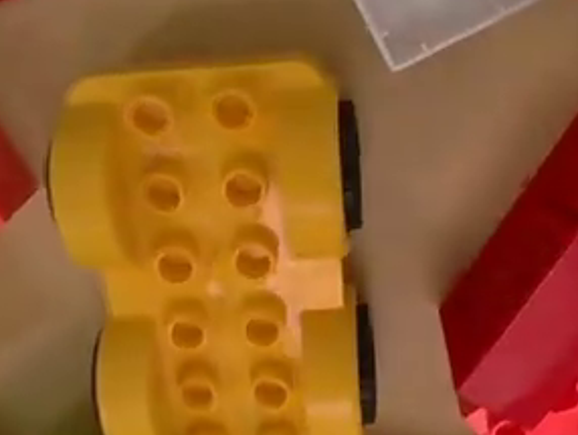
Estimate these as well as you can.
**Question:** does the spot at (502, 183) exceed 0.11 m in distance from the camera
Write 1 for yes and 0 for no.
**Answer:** 1

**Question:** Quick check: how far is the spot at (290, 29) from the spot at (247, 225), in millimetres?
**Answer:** 43 mm.

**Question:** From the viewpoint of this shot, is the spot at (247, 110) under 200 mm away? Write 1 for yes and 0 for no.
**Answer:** 1

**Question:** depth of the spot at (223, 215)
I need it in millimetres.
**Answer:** 163 mm.

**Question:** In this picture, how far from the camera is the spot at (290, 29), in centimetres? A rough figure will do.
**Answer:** 17 cm.

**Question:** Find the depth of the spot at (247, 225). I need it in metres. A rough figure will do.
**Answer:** 0.16 m.

